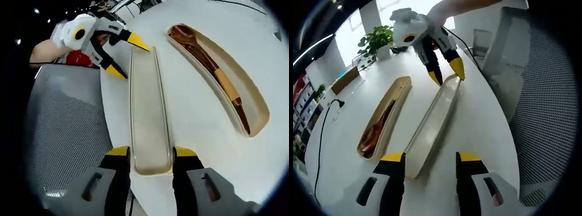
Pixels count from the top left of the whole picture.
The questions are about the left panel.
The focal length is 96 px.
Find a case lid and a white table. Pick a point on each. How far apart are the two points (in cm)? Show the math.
Case lid: at (148, 112), depth ≈ 13.8 cm
White table: at (198, 125), depth ≈ 11.2 cm
Difference in the image plane ≈ 6.9 cm
Depth difference = 13.8 - 11.2 = 2.6 cm
Total distance = √(difference in the image plane² + depth difference²) = √(6.9² + 2.6²) = 7.4 cm
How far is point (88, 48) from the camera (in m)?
0.148
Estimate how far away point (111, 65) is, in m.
0.172
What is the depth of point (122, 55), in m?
0.253
